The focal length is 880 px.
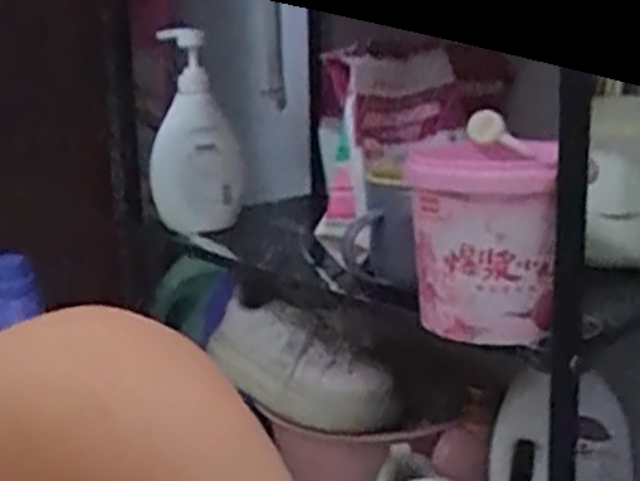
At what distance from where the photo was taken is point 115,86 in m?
1.00

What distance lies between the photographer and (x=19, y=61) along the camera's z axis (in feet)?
3.46

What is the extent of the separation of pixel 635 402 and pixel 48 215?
2.273 feet

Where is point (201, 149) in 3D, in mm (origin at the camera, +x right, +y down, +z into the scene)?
(-126, -98, 949)

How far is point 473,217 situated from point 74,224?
59.2 cm

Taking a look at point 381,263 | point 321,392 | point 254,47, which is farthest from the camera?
point 254,47

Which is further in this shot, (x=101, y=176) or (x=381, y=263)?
(x=101, y=176)

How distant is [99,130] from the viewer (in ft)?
3.36

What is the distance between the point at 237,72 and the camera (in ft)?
4.15

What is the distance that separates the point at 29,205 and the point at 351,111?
48.8 centimetres

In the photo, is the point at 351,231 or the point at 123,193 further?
the point at 123,193

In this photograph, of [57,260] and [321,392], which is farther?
[57,260]

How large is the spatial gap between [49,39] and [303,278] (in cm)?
42.8

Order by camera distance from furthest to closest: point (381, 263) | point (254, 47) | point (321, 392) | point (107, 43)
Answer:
point (254, 47) > point (107, 43) > point (321, 392) > point (381, 263)

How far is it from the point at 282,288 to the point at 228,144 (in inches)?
6.60

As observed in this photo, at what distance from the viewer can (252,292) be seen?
968mm

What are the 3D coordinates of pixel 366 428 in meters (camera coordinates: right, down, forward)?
(0.048, 0.195, 0.916)

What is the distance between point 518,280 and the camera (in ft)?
2.00

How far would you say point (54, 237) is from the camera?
3.511ft

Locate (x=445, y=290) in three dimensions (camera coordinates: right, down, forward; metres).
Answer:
(0.088, 0.035, 0.614)

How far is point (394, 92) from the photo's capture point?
844mm

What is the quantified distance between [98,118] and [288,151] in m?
0.27

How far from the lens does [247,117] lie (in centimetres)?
126.0
